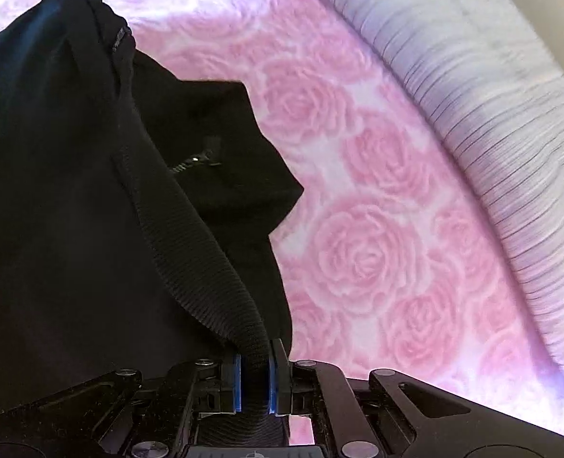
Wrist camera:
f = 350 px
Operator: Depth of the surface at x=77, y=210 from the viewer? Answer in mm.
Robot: 243mm
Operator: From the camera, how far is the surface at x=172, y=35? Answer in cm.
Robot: 41.9cm
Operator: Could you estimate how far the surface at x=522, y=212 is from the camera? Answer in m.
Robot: 0.417m
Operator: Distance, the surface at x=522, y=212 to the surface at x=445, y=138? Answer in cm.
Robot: 15.3cm
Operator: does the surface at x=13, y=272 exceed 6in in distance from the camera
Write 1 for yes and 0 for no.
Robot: 1
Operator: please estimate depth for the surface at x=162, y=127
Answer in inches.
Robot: 13.5in
